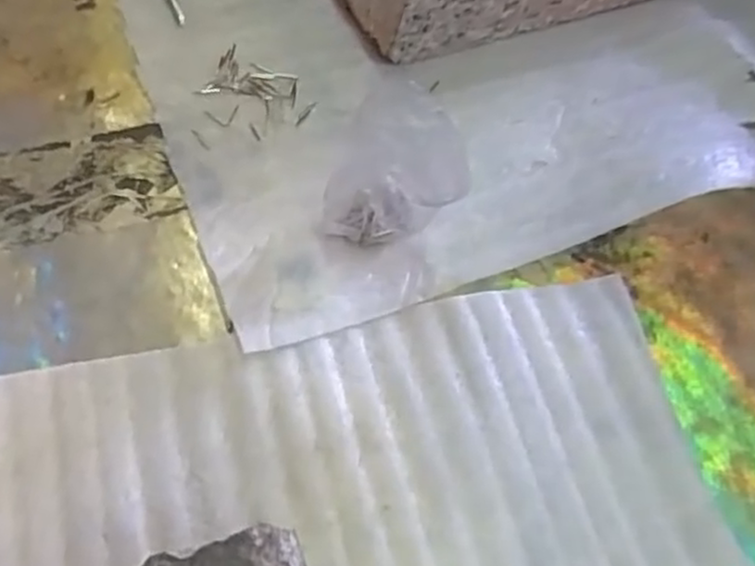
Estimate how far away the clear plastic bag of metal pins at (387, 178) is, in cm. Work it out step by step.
Edges: (432, 99), (351, 293)
Real size ≈ 9.2 cm
Size in pixels = √((432 − 351)² + (293 − 99)²) = 210 px
Focal length ≈ 740 px
Distance from the camera = focal length × real size ÷ size in pixels = 740 × 9.2 ÷ 210 = 32.4 cm
